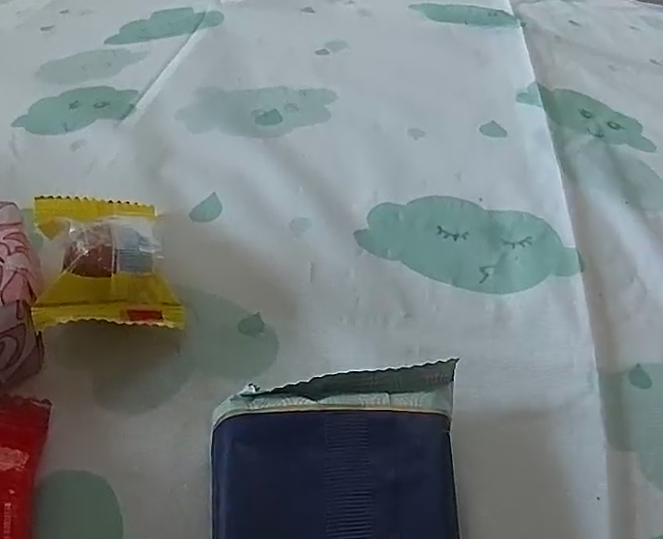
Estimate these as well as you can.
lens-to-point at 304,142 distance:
22.9 centimetres.
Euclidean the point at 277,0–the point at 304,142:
17.5 centimetres.
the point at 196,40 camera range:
30.8 centimetres.
